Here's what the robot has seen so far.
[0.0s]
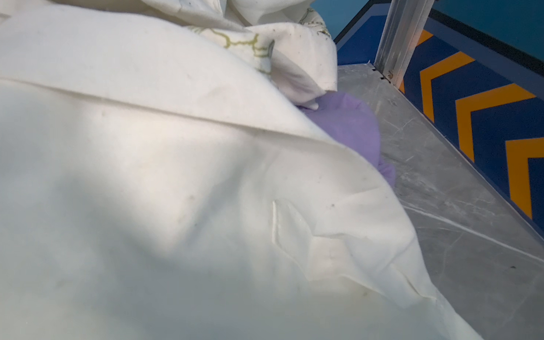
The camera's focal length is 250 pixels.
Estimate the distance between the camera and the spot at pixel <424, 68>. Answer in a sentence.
From the viewpoint of this photo, the spot at pixel <424, 68> is 407 mm away.
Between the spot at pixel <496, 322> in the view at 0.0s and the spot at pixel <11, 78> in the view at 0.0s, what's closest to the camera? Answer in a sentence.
Depth-wise, of the spot at pixel <496, 322> in the view at 0.0s and the spot at pixel <11, 78> in the view at 0.0s, the nearer is the spot at pixel <11, 78> in the view at 0.0s.
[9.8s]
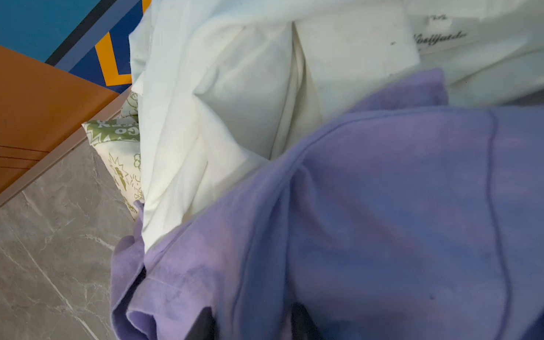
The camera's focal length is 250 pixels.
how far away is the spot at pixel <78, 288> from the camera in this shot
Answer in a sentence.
The distance between the lens and the spot at pixel <78, 288> is 343 mm.
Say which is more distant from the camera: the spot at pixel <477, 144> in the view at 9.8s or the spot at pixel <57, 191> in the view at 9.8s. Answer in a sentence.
Between the spot at pixel <477, 144> in the view at 9.8s and the spot at pixel <57, 191> in the view at 9.8s, the object deeper in the scene is the spot at pixel <57, 191> in the view at 9.8s.
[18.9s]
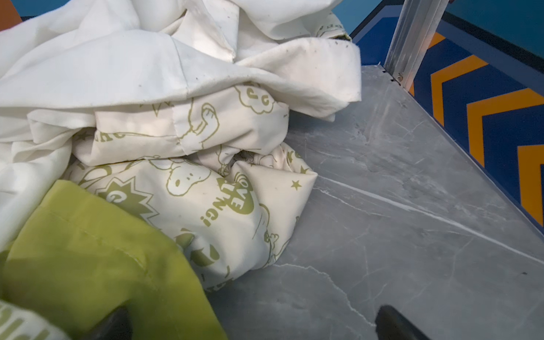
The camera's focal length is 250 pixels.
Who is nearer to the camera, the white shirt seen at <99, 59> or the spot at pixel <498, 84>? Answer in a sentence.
Of the two, the white shirt seen at <99, 59> and the spot at pixel <498, 84>, the one nearest the camera is the white shirt seen at <99, 59>.
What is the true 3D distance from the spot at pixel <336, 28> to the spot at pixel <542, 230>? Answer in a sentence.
The real-world distance between the spot at pixel <336, 28> and the spot at pixel <542, 230> is approximately 295 mm.
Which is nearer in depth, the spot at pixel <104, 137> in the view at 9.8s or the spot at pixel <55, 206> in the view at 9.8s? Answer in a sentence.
Between the spot at pixel <104, 137> in the view at 9.8s and the spot at pixel <55, 206> in the view at 9.8s, the one that comes first in depth is the spot at pixel <104, 137> in the view at 9.8s.
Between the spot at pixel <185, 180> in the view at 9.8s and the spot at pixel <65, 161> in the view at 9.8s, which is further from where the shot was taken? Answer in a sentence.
Of the spot at pixel <65, 161> in the view at 9.8s and the spot at pixel <185, 180> in the view at 9.8s, the one sitting further away is the spot at pixel <65, 161> in the view at 9.8s.
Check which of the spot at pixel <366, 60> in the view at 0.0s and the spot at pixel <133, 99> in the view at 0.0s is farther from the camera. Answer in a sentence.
Of the pair the spot at pixel <366, 60> in the view at 0.0s and the spot at pixel <133, 99> in the view at 0.0s, the one farther out is the spot at pixel <366, 60> in the view at 0.0s.
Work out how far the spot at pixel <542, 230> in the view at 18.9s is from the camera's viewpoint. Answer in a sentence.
The camera is separated from the spot at pixel <542, 230> in the view at 18.9s by 281 mm.
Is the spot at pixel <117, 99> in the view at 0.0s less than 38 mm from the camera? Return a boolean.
False
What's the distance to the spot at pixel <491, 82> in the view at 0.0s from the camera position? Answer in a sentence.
The depth of the spot at pixel <491, 82> in the view at 0.0s is 313 mm.
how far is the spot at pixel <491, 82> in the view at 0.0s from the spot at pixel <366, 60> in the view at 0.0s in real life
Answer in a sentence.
Measured in 3D, the distance from the spot at pixel <366, 60> in the view at 0.0s to the spot at pixel <491, 82> in the view at 0.0s is 202 mm.
